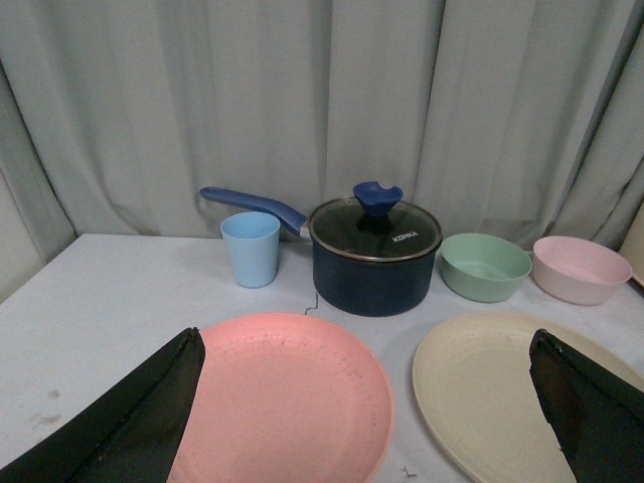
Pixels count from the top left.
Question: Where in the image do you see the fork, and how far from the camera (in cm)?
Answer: Can't see any fork.

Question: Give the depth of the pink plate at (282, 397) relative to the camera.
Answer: 39.1 cm.

